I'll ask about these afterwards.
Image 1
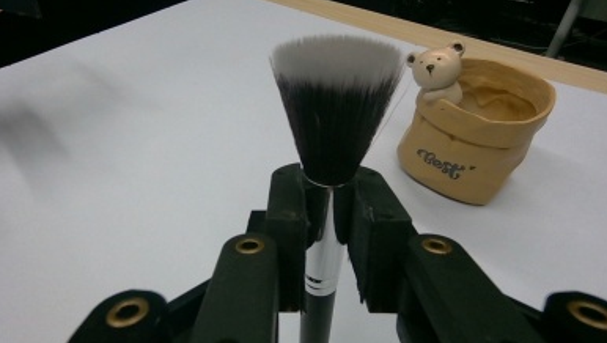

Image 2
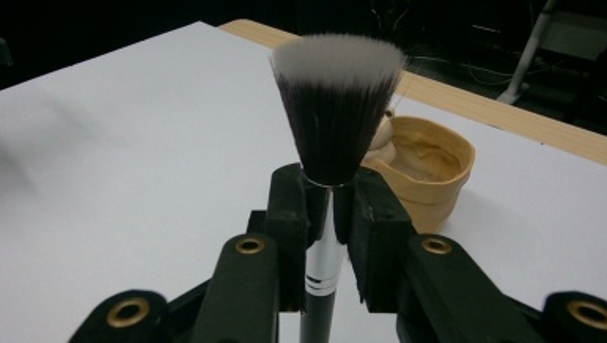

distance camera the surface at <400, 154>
28.5 centimeters.
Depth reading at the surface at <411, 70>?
184.4 centimeters.
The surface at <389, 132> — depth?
22.7 centimeters.
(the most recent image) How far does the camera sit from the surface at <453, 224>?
28.7 centimeters.
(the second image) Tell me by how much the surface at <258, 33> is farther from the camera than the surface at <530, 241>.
37.8 centimeters.
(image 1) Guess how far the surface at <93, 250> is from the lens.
24.1 centimeters.
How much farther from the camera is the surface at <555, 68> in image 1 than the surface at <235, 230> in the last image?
12.0 centimeters.
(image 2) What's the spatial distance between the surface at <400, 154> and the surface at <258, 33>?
47.2 centimeters.
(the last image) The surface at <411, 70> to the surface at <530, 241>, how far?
172.8 centimeters.
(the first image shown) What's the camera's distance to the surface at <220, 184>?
28.0 centimeters.
